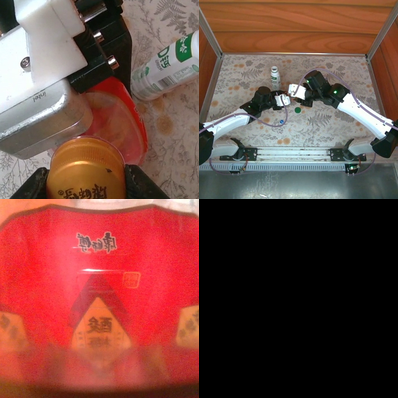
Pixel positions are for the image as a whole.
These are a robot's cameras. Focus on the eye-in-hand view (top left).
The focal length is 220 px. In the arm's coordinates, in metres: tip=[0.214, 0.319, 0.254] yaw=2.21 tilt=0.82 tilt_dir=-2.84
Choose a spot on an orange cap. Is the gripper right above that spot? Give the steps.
Orange cap: at (85, 191)
Where the gripper would land: (86, 176)
Offset right in the picture ≈ -0.007 m
Offset up in the picture ≈ -0.005 m
Picture right, in the arm's axes = (cos(yaw), sin(yaw)) = (cos(2.21), sin(2.21)) = (-0.597, 0.803)
Picture up, in the arm's axes = (-sin(yaw), cos(yaw)) = (-0.803, -0.597)
Move = offset right × picture right + offset up × picture up = -0.007 × (-0.597, 0.803) + (-0.005) × (-0.803, -0.597) = (0.008, -0.003) m
New position = tip + move = (0.214, 0.319) + (0.008, -0.003) = (0.222, 0.316) m
Distance to move = √(0.008² + (-0.003)²) = 0.009 m
Lined up (within 0.02 m)? 0.009 < 0.02, so yes
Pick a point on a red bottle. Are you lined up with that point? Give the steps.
Red bottle: at (126, 121)
Where the gripper would land: (86, 176)
Offset right in the picture ≈ 0.023 m
Offset up in the picture ≈ 0.026 m
Picture right, in the arm's axes = (cos(yaw), sin(yaw)) = (cos(2.21), sin(2.21)) = (-0.597, 0.803)
Picture up, in the arm's axes = (-sin(yaw), cos(yaw)) = (-0.803, -0.597)
Move = offset right × picture right + offset up × picture up = 0.023 × (-0.597, 0.803) + 0.026 × (-0.803, -0.597) = (-0.035, 0.003) m
New position = tip + move = (0.214, 0.319) + (-0.035, 0.003) = (0.179, 0.322) m
Distance to move = √((-0.035)² + 0.003²) = 0.035 m
Lined up (within 0.02 m)? 0.035 ≥ 0.02, so no
